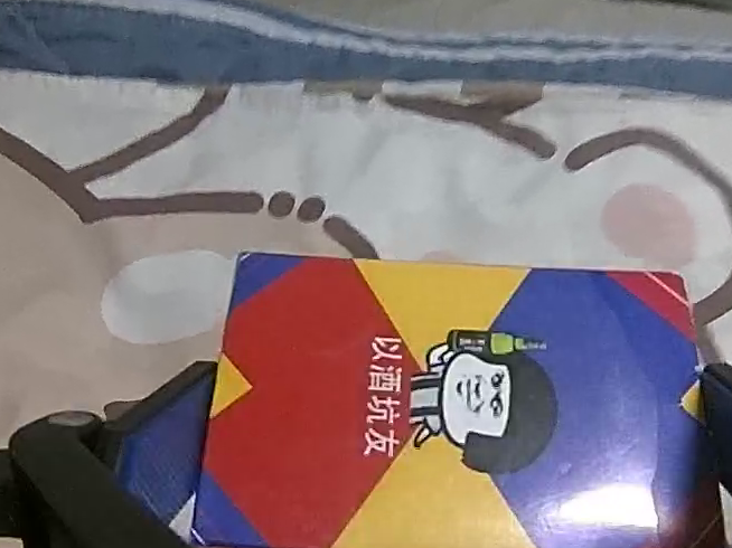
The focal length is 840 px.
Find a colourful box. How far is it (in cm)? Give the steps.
Pixel: (393, 411)
Edges: (211, 400), (700, 425)
Apparent span = sqrt((700 - 211)**2 + (425 - 400)**2) = 490 px
Real span ~ 8.3 cm
Distance = focal length * real span / apparent span = 840 * 8.3 / 490 = 14.2 cm
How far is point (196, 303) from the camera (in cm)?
33.8
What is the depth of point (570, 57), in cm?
50.9
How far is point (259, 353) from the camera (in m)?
0.141
